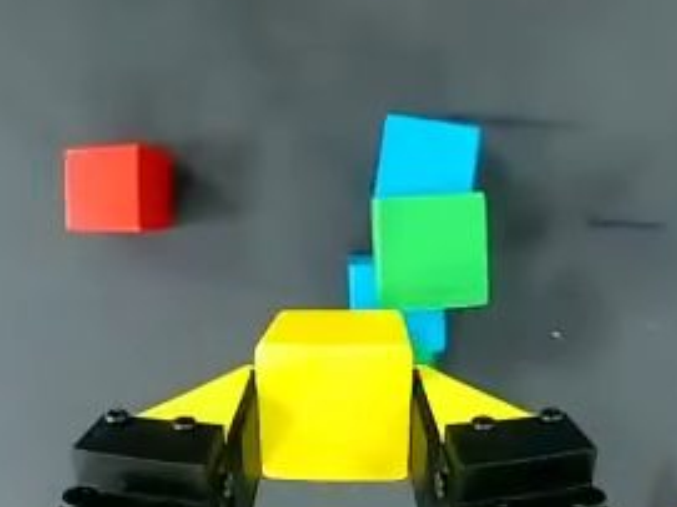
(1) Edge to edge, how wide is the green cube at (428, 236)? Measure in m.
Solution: 0.029 m
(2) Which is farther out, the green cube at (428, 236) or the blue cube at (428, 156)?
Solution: the blue cube
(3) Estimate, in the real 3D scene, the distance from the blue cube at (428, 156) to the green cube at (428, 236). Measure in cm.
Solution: 3.7 cm
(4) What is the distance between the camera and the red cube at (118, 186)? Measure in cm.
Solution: 16.7 cm
